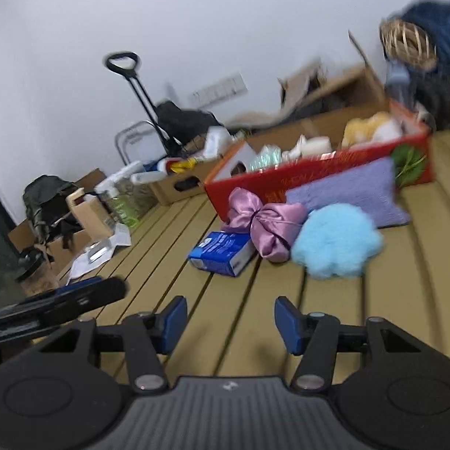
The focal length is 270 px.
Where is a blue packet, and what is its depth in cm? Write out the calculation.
Location: (223, 250)
Opposite edges: (218, 274), (226, 231)
Span in the image = √((226 - 218)² + (274 - 231)²) = 44 px
True span ≈ 5.6 cm
Distance from the camera = focal length × true span / span in the image = 270 × 5.6 / 44 = 34.4 cm
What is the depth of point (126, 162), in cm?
137.7
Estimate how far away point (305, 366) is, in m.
0.06
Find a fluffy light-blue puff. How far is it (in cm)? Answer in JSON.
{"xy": [337, 246], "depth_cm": 24.1}
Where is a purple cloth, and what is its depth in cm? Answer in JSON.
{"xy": [348, 189], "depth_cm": 28.0}
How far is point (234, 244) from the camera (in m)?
0.32
